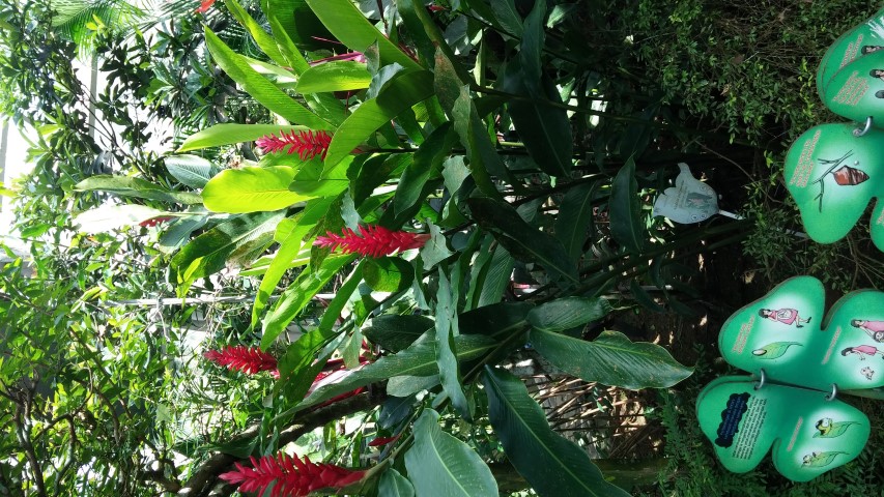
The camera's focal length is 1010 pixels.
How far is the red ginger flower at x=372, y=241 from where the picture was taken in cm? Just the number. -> 152
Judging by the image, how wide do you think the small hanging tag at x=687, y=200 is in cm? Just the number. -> 13
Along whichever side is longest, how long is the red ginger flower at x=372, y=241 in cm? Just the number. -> 17
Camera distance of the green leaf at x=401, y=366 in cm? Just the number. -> 167
